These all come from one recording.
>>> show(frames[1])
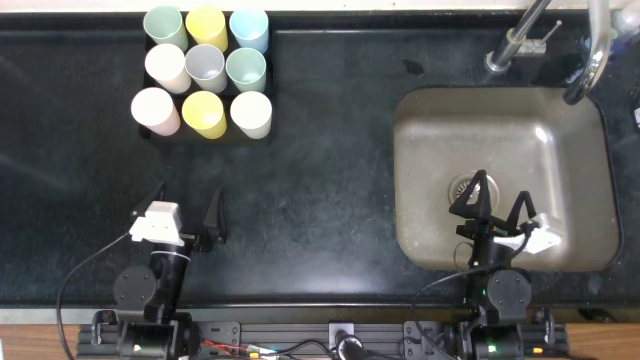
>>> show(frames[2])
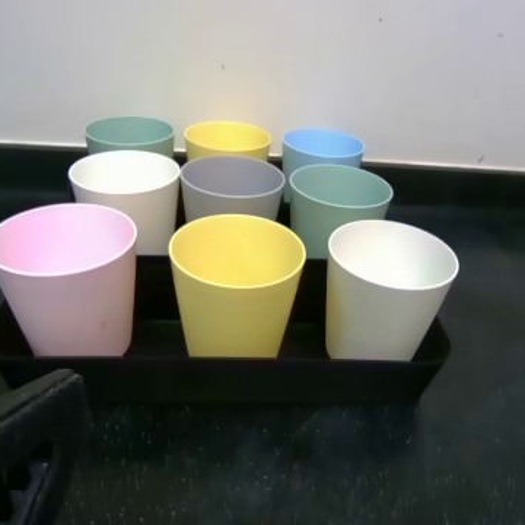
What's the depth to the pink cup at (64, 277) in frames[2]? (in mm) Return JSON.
{"value_mm": 240}
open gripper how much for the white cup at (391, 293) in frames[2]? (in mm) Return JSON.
{"value_mm": 70}
